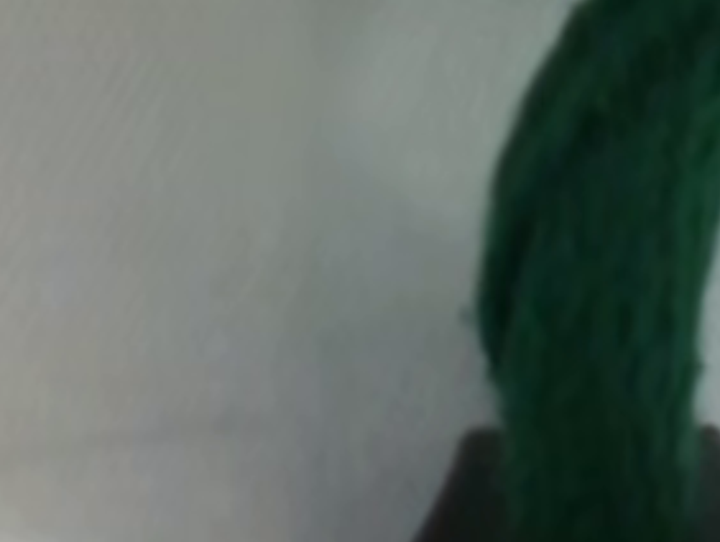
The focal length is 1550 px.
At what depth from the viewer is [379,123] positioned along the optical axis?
132 millimetres

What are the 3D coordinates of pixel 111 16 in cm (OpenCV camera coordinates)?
(-2.1, -2.1, 13.1)

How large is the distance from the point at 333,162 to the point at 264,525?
0.115 ft

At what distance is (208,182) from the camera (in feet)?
0.44

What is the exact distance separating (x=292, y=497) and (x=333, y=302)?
0.063 feet

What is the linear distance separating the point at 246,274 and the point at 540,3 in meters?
0.04

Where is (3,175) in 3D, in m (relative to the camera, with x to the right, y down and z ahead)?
(-0.030, -0.008, 0.137)

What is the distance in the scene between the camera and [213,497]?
0.476ft

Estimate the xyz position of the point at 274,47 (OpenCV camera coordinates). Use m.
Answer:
(-0.007, -0.019, 0.131)

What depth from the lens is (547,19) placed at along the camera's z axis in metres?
0.13

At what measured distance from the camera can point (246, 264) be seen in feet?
0.45

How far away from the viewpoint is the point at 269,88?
13.2 cm

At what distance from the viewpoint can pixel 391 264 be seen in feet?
0.45

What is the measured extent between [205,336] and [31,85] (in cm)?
2.6

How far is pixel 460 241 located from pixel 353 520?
0.03 metres

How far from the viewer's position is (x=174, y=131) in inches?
5.27

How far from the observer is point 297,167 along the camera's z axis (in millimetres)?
134
